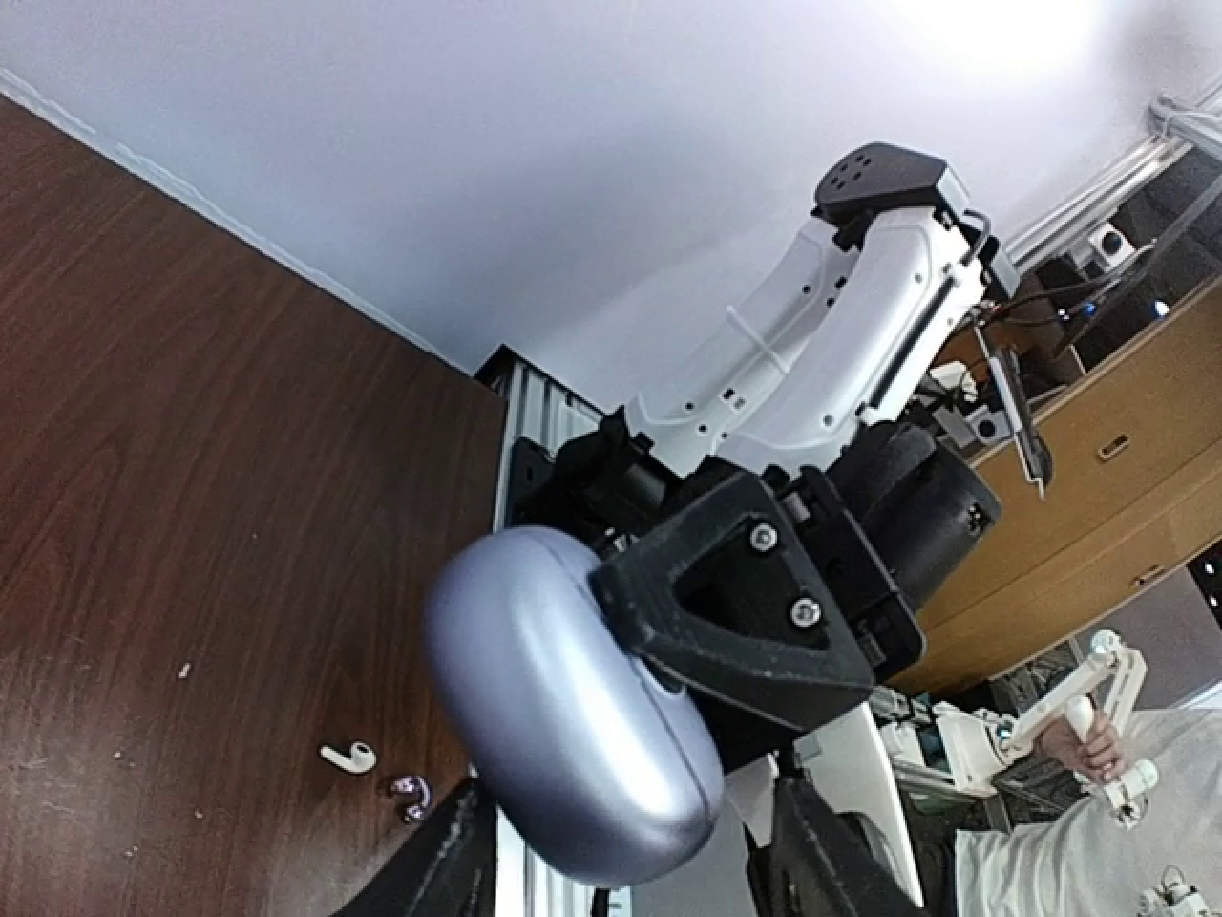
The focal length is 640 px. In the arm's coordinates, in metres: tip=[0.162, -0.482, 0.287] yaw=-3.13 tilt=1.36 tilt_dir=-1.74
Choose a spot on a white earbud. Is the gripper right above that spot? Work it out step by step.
White earbud: at (358, 763)
Spot straight below the gripper: (634, 811)
Gap right in the picture ≈ 0.028 m (measured parallel to the ground, though from here the point appears left of the landing spot)
Gap up in the picture ≈ 0.099 m
Picture right, in the arm's axes = (cos(yaw), sin(yaw)) = (cos(-3.13), sin(-3.13)) = (-1.000, -0.012)
Picture up, in the arm's axes = (-sin(yaw), cos(yaw)) = (0.012, -1.000)
Move = gap right × picture right + gap up × picture up = 0.028 × (-1.000, -0.012) + 0.099 × (0.012, -1.000) = (-0.027, -0.099) m
Target = tip + move = (0.162, -0.482) + (-0.027, -0.099) = (0.135, -0.581) m
Distance to move = √((-0.027)² + (-0.099)²) = 0.103 m
Lined up (within 0.02 m)? 0.103 ≥ 0.02, so no
